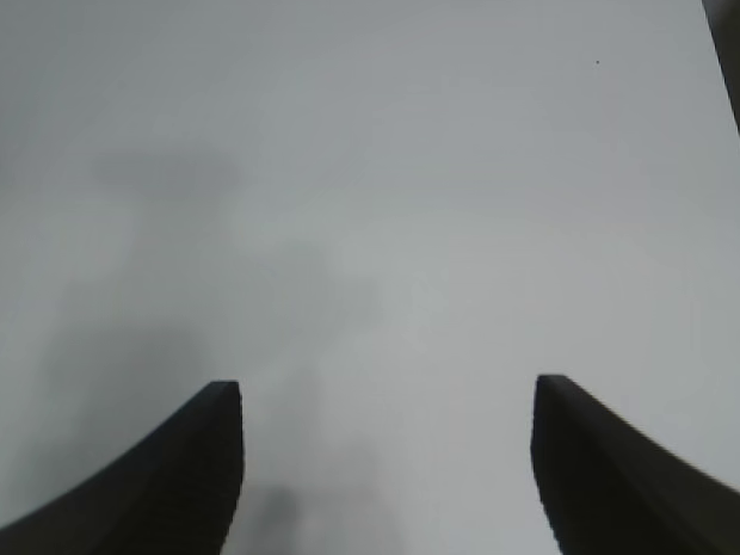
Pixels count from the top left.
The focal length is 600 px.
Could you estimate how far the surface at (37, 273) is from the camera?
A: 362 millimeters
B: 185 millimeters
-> A
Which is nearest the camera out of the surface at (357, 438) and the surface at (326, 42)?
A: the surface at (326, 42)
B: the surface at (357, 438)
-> B
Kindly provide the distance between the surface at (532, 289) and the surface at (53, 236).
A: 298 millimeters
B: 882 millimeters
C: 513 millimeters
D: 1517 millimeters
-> A
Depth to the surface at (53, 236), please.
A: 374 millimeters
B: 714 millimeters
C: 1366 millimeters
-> A
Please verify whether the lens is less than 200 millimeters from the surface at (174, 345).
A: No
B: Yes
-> A
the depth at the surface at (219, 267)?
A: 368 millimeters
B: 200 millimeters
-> A
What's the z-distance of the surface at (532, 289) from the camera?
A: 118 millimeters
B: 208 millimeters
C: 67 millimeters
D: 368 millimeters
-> D
